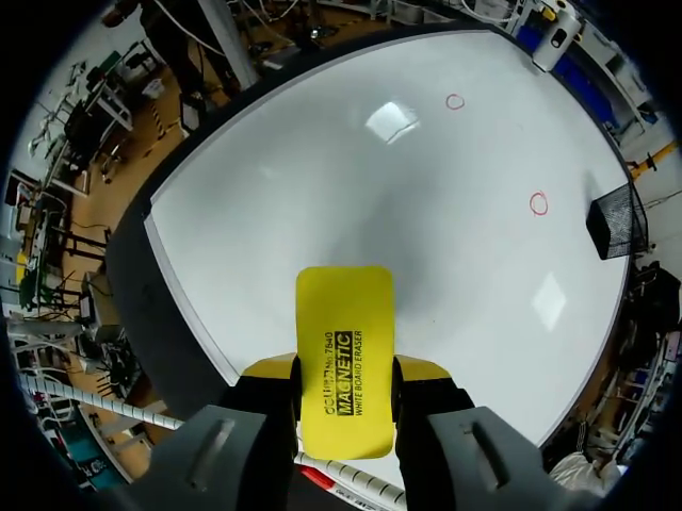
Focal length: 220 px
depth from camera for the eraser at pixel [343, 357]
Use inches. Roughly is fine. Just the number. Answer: 4
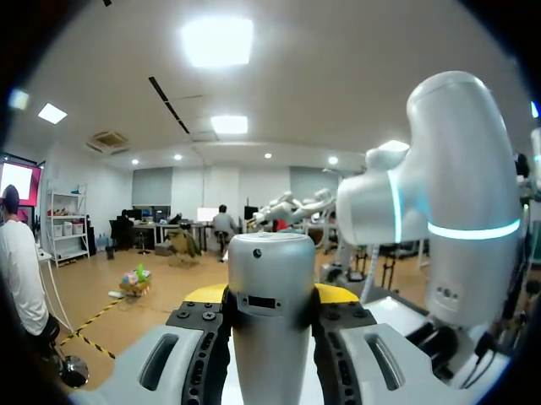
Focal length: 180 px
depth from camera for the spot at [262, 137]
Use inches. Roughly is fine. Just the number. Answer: 138
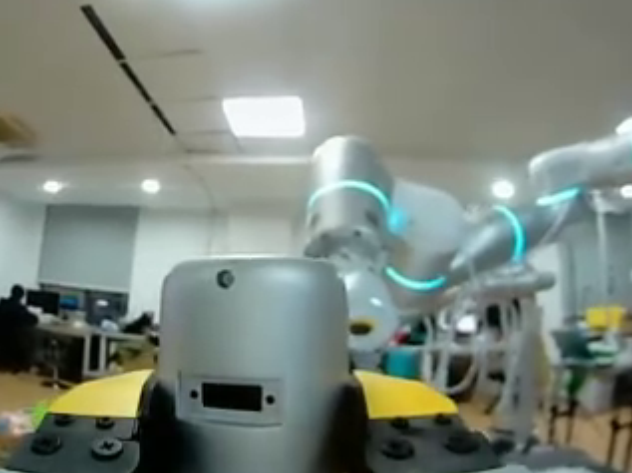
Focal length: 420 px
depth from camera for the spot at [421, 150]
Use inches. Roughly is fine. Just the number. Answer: 154
